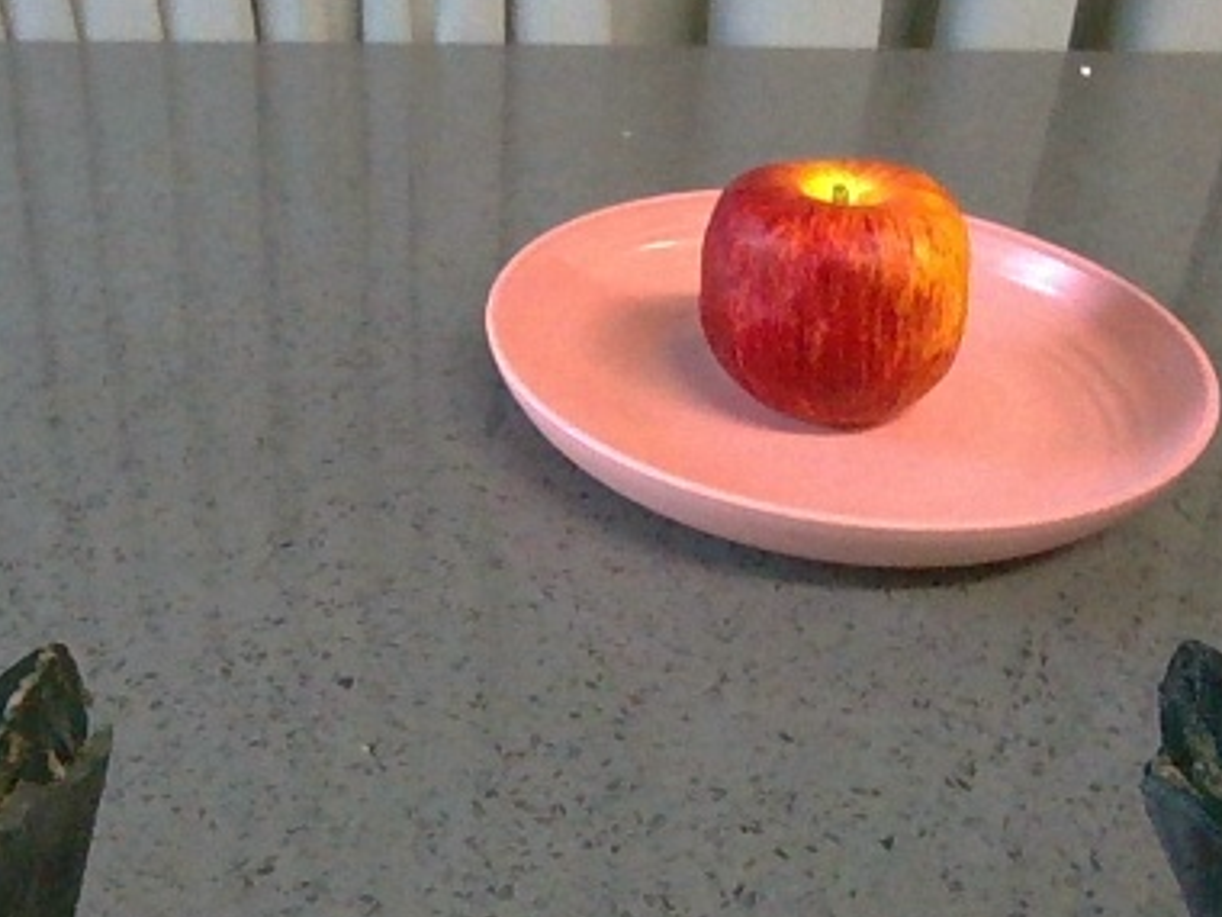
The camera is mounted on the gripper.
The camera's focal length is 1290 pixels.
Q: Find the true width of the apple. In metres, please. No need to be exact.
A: 0.07
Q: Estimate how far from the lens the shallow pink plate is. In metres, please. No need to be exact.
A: 0.35
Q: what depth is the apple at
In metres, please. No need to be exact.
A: 0.31
